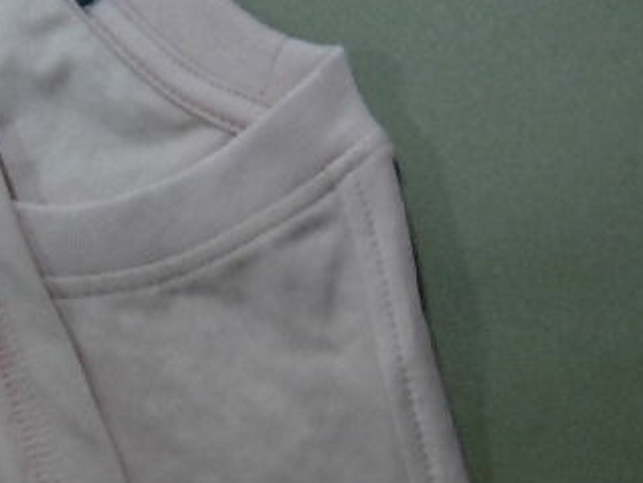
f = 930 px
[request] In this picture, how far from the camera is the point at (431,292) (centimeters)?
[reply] 18.1 cm.
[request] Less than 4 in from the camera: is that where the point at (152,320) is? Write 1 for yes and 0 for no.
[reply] 0
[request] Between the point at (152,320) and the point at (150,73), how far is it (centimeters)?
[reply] 5.3 cm.
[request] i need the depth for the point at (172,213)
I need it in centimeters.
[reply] 19.4 cm.
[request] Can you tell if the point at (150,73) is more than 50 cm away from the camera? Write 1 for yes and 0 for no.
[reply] 0
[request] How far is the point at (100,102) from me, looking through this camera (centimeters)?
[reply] 20.5 cm.
